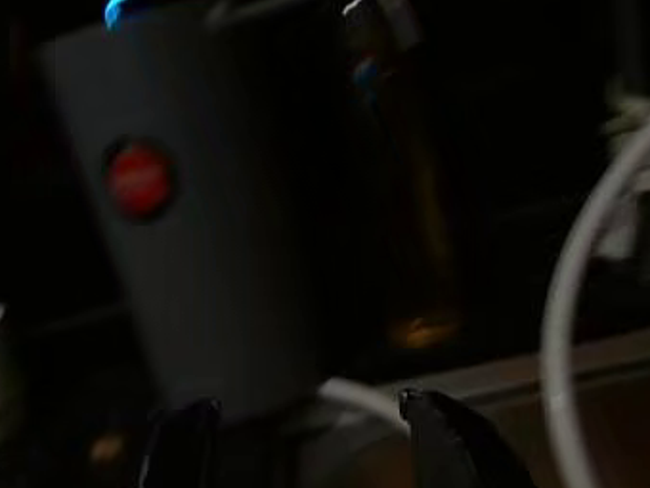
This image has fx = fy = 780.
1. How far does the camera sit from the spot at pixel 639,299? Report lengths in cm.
approximately 50.3 cm
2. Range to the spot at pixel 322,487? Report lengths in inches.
approximately 16.7 in
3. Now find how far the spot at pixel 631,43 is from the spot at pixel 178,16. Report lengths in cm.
approximately 27.3 cm
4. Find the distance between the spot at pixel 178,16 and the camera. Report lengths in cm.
approximately 39.6 cm
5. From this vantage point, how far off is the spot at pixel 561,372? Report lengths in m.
approximately 0.343 m
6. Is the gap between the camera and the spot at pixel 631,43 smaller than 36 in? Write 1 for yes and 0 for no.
1
